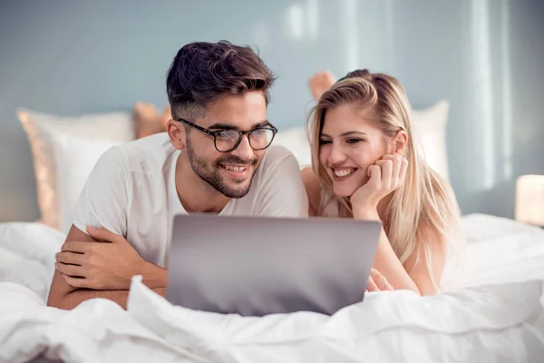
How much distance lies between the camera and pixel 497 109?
3.59m

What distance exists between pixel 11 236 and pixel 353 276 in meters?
1.57

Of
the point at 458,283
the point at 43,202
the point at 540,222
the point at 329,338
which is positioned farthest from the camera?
the point at 540,222

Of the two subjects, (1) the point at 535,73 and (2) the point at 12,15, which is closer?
(2) the point at 12,15

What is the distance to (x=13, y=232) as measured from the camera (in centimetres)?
216

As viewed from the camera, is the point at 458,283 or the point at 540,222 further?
the point at 540,222

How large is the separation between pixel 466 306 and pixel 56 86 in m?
2.46

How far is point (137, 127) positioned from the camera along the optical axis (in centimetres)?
287

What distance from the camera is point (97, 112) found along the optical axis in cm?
295

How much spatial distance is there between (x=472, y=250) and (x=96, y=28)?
2163mm

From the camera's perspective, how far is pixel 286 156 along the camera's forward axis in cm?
172

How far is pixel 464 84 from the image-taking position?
3.52 metres

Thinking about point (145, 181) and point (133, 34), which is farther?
point (133, 34)

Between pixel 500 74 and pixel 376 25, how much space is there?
89 cm

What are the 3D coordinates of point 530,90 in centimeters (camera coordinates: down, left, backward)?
(-59, -168, -361)

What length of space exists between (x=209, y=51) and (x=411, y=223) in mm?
857

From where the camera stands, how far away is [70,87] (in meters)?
2.92

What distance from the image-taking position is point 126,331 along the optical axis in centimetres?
96

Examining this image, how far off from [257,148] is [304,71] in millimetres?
1807

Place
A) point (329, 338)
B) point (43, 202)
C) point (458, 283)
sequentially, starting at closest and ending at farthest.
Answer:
point (329, 338), point (458, 283), point (43, 202)

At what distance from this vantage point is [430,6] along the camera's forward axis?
135 inches

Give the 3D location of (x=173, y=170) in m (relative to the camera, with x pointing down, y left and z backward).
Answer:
(-0.03, 0.30, -1.69)

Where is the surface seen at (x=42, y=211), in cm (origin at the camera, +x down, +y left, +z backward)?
(15, 114, -275)
